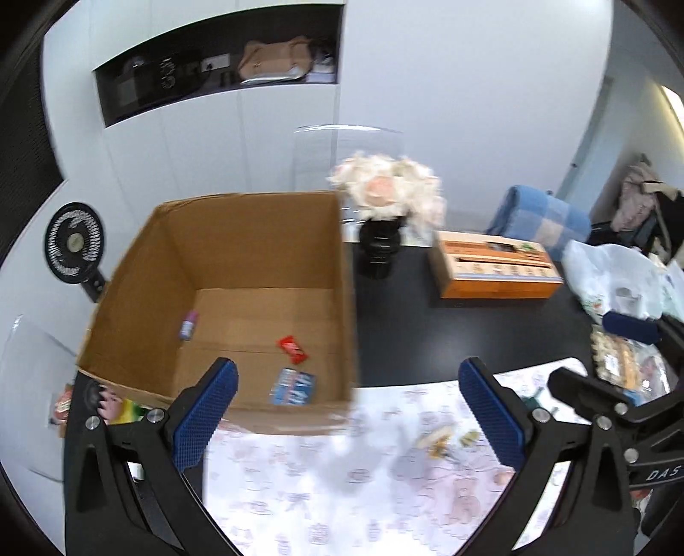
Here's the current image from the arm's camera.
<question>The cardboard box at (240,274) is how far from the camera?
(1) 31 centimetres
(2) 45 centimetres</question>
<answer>(2) 45 centimetres</answer>
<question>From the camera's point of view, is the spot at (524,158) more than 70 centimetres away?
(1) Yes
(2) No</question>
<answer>(1) Yes</answer>
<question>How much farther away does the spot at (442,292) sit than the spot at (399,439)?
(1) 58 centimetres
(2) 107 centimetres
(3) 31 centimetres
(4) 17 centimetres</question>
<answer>(4) 17 centimetres</answer>
